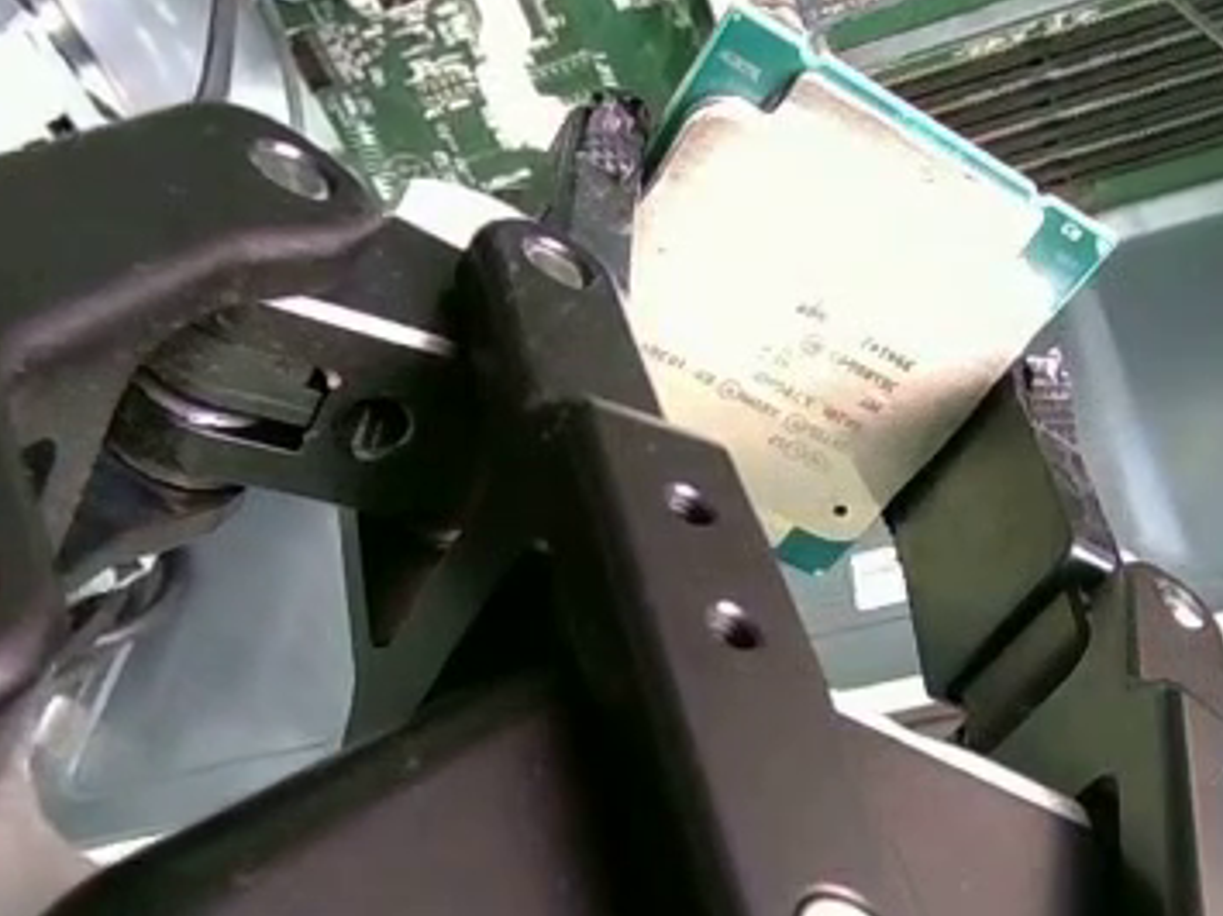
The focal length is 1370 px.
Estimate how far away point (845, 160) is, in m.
0.144
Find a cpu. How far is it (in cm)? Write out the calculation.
Pixel: (818, 332)
Endpoints: (660, 144), (966, 411)
Size in pixels = √((966 − 660)² + (411 − 144)²) = 406 px
Actual size ≈ 4.4 cm
Depth = focal length × actual size ÷ size in pixels = 1370 × 4.4 ÷ 406 = 14.8 cm
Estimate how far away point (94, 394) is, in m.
0.088
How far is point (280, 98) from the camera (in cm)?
33.1
